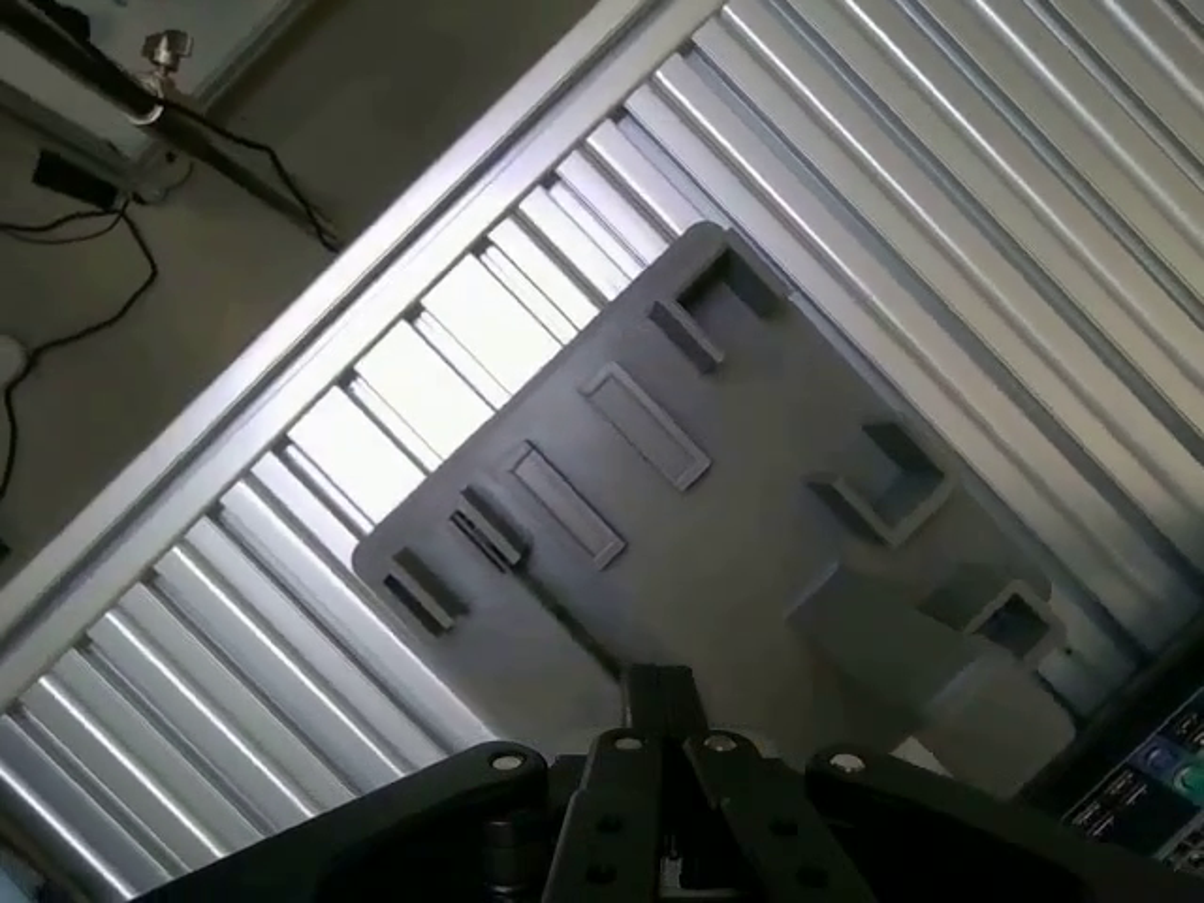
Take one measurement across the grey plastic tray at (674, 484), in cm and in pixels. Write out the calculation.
Real size: about 20.2 cm
Edges: (525, 387), (860, 738)
Size in pixels = sqrt((860 - 525)^2 + (738 - 387)^2) = 485 px
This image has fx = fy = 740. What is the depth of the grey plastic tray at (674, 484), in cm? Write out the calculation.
Distance from the camera = focal length * real size / size in pixels = 740 * 20.2 / 485 = 30.8 cm
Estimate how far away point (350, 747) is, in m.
0.314
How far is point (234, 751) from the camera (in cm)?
31.3
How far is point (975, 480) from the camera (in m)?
0.314
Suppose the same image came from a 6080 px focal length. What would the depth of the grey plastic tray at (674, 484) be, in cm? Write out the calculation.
Distance from the camera = focal length * real size / size in pixels = 6080 * 20.2 / 485 = 253.2 cm
